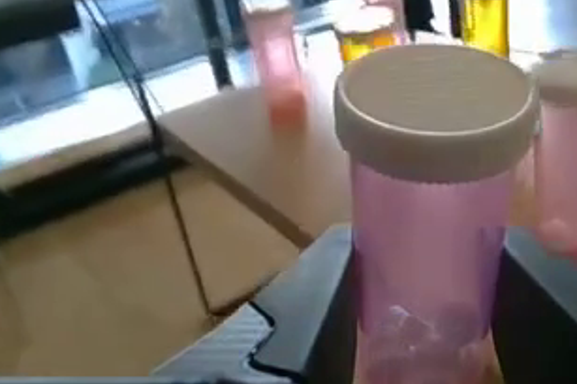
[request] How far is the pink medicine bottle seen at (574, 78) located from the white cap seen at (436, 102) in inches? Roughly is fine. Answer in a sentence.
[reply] As the crow flies, the pink medicine bottle seen at (574, 78) to the white cap seen at (436, 102) is 4 inches.
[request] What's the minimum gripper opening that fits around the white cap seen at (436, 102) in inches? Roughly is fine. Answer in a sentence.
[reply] The width of the white cap seen at (436, 102) is 1 inch.
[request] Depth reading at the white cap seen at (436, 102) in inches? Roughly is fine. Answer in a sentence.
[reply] The depth of the white cap seen at (436, 102) is 3 inches.
